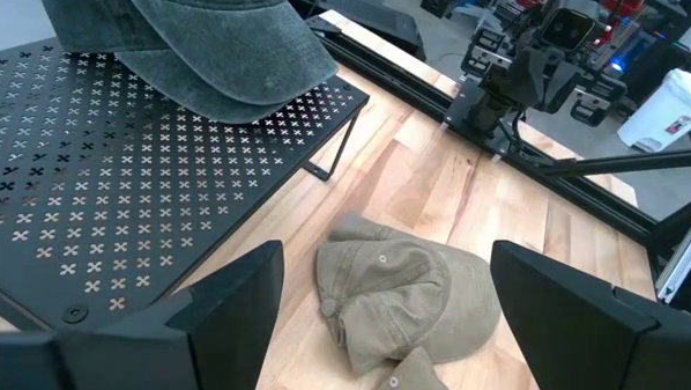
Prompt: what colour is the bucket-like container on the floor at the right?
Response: it's mostly white.

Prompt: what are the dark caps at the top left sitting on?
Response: they're sitting on a black metal rack with little cross-shaped holes.

Prompt: Can you see whether the point at (17, 226) or the point at (394, 140) is farther from the camera?
Response: The point at (394, 140).

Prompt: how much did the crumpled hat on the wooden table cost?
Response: can't tell from the photo

Prompt: Which is nearer in depth, the point at (221, 125) or the mid-table tan hat at (401, 301)?
Response: The point at (221, 125).

